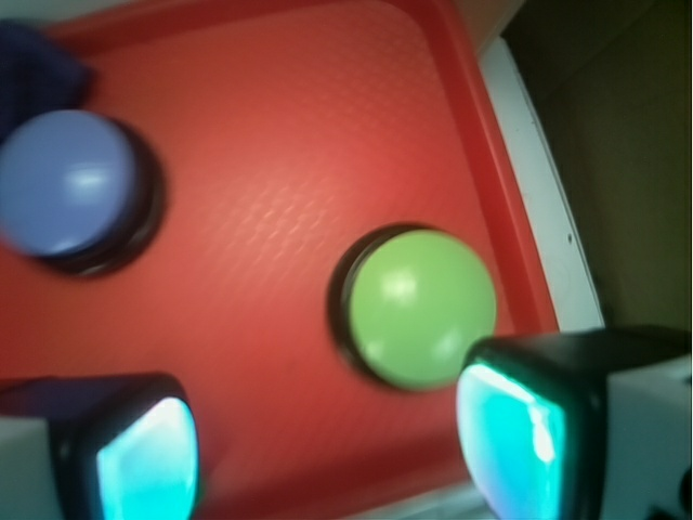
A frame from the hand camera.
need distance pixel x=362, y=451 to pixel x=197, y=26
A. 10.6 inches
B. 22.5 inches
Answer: A. 10.6 inches
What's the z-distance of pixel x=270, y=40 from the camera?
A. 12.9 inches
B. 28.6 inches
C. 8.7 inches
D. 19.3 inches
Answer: C. 8.7 inches
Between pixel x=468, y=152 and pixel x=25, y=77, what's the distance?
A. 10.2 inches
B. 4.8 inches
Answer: A. 10.2 inches
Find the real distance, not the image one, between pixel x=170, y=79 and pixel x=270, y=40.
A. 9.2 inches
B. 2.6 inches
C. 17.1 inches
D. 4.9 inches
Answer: B. 2.6 inches
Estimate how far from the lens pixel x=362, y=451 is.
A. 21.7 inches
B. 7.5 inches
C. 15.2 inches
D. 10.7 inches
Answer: B. 7.5 inches
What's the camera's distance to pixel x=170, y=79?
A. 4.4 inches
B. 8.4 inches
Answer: B. 8.4 inches
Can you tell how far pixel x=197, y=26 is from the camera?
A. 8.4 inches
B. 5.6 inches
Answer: A. 8.4 inches
